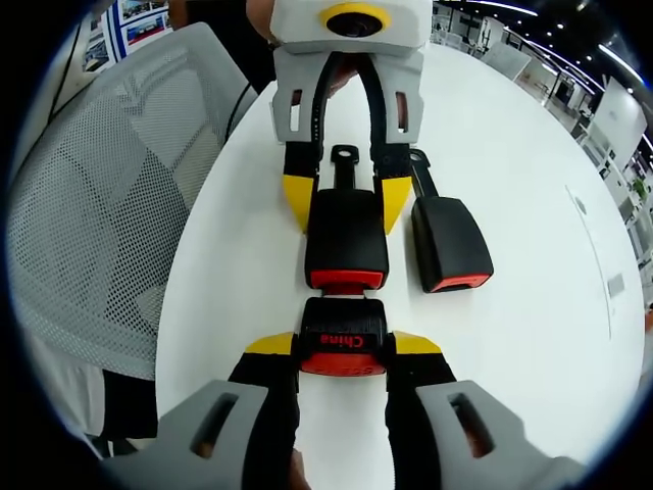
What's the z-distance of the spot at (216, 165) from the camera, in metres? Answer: I'd estimate 0.210 metres.
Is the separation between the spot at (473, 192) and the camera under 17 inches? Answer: yes
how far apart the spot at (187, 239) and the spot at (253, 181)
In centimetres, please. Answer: Looks like 8.5 centimetres.
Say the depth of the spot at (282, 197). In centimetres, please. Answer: The depth is 18.4 centimetres.
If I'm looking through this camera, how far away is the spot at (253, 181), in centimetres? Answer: Maybe 19.6 centimetres.
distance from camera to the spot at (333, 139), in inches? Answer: I'd say 8.9 inches.
